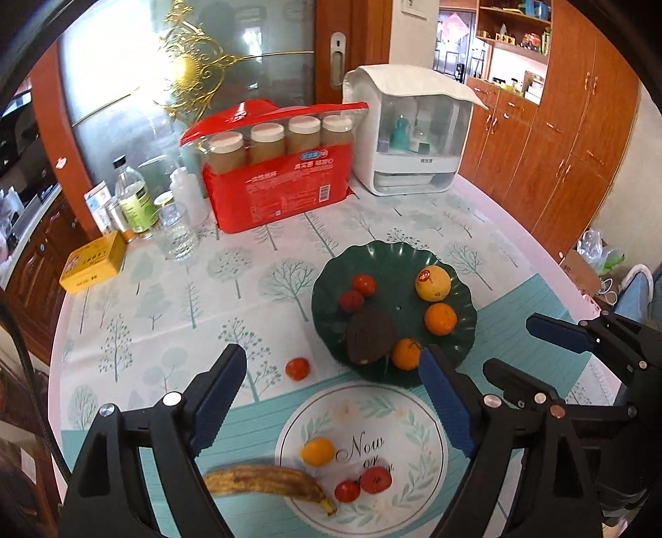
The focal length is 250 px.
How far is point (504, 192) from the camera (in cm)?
157.9
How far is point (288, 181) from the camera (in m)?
0.425
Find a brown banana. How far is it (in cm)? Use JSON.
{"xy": [265, 480], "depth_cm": 19.1}
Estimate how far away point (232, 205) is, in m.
0.405
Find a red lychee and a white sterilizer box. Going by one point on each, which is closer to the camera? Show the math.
Red lychee: pixel (352, 301), depth ≈ 33.9 cm
White sterilizer box: pixel (410, 145), depth ≈ 46.5 cm
Compare the depths: 33.9 < 46.5
Closer: red lychee
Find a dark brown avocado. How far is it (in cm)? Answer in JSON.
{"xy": [369, 336], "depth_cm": 28.0}
